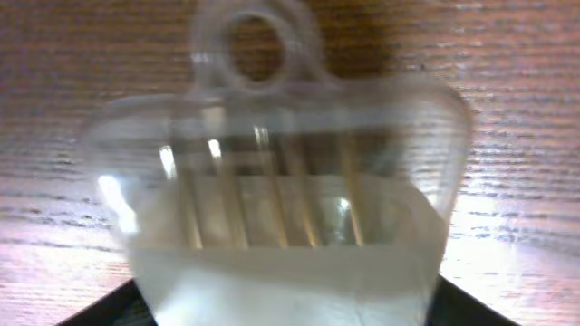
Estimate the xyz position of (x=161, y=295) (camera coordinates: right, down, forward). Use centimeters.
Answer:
(-3.3, 3.5, 7.7)

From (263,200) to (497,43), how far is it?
68mm

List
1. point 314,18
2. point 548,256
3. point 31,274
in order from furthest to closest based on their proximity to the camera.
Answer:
point 31,274 > point 548,256 > point 314,18

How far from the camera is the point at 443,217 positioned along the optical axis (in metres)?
0.085

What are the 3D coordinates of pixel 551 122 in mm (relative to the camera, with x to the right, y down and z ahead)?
(67, -10, 74)

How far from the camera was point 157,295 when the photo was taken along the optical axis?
0.075 metres

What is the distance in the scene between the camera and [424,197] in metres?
0.082

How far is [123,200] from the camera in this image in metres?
0.090

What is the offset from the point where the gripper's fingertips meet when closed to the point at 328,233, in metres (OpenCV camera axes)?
(0.011, -0.016, -0.016)

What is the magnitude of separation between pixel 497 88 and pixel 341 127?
0.129ft

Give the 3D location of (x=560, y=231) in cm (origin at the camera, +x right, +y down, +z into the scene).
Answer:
(8.1, 2.1, 8.7)

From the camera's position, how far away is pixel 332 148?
75 mm

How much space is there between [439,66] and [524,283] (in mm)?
79

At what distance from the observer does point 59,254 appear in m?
0.105

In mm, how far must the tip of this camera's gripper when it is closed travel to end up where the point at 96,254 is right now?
69

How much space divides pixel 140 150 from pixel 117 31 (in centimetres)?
3.1

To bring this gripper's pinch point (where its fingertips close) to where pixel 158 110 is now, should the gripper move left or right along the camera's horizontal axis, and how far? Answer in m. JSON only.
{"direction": "left", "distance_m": 0.034}

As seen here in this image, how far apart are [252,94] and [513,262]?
0.096 meters

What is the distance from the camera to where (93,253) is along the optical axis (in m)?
0.104

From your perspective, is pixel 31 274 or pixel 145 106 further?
pixel 31 274

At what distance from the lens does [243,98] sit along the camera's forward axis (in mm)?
73

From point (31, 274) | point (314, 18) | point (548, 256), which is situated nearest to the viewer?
point (314, 18)

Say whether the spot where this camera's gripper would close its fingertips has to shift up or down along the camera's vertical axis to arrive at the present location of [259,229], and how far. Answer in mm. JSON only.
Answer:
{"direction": "up", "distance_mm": 17}

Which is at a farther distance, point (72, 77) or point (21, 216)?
point (21, 216)

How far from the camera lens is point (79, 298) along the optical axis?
114 mm

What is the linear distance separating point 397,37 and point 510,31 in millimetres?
25
